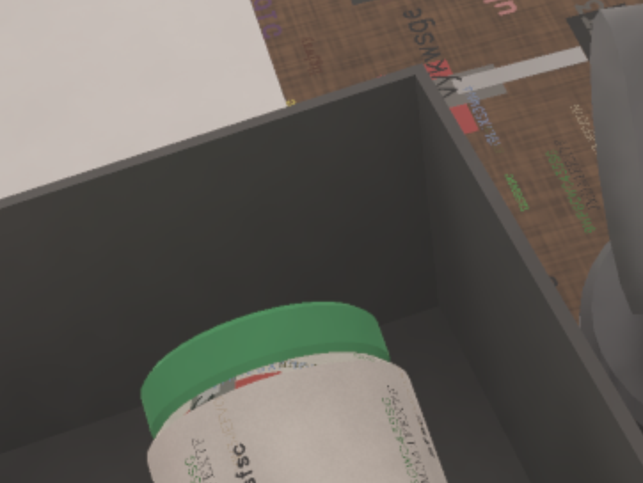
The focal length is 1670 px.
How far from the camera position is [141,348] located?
1.915 ft

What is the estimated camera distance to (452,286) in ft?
1.925

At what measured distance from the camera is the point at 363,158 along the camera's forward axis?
21.79 inches

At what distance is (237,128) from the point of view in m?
0.527

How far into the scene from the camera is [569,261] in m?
0.632

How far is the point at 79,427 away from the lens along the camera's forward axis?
603 millimetres

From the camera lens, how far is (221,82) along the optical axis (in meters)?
1.736
